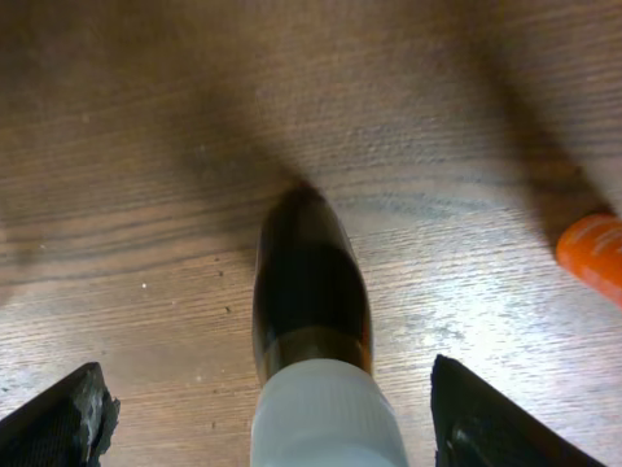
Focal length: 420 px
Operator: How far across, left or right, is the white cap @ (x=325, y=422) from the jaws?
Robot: Roughly 1.3 cm to the right.
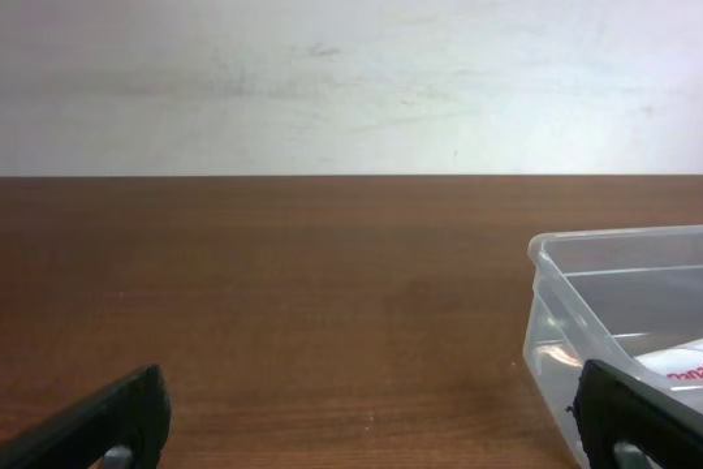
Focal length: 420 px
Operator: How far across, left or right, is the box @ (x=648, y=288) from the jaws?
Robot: Roughly 22.7 cm to the right.
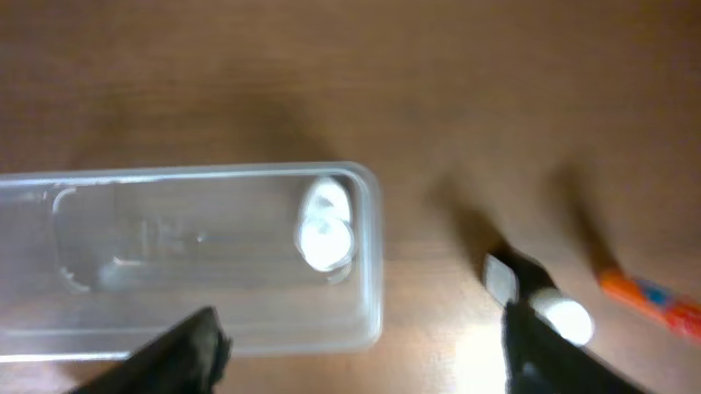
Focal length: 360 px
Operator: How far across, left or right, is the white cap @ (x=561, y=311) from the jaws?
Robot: Roughly 14.5 cm to the right.
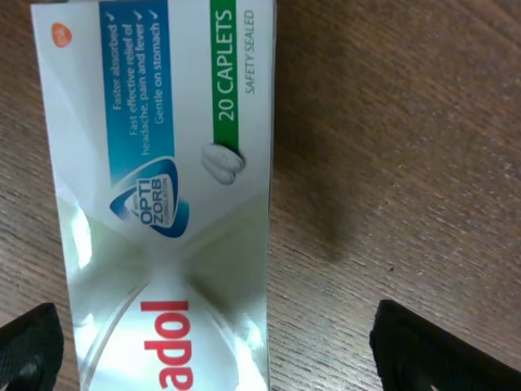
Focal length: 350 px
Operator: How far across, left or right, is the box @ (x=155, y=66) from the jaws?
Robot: Roughly 1.2 cm to the left.
